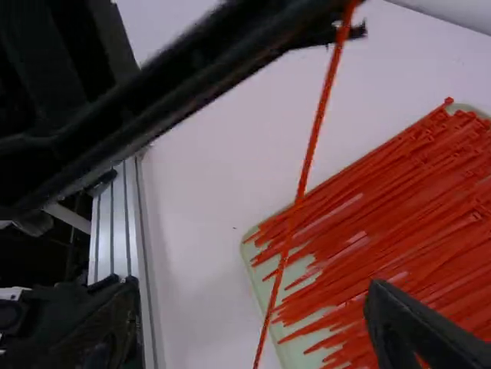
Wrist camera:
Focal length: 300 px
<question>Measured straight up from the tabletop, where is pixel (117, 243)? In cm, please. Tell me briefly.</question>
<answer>Its height is 3.8 centimetres.</answer>
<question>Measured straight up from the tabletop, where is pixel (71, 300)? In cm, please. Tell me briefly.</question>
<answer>Its height is 15.7 centimetres.</answer>
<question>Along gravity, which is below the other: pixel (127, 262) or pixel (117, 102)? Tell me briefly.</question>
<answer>It's pixel (127, 262).</answer>
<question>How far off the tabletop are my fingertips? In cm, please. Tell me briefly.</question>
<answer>The drop is 28.0 centimetres.</answer>
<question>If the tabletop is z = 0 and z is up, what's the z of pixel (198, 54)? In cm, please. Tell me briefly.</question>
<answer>It's 34.6 centimetres up.</answer>
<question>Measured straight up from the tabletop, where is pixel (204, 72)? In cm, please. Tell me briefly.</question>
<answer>Its height is 34.3 centimetres.</answer>
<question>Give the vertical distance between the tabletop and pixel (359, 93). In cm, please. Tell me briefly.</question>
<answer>Its height is 0.0 centimetres.</answer>
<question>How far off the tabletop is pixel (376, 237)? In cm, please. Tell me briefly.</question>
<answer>Its height is 0.0 centimetres.</answer>
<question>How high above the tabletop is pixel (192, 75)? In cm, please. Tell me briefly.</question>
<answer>Its height is 34.4 centimetres.</answer>
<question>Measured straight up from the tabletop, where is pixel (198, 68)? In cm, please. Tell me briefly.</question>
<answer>It's 34.4 centimetres up.</answer>
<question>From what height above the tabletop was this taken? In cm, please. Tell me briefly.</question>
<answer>It's 36.5 centimetres up.</answer>
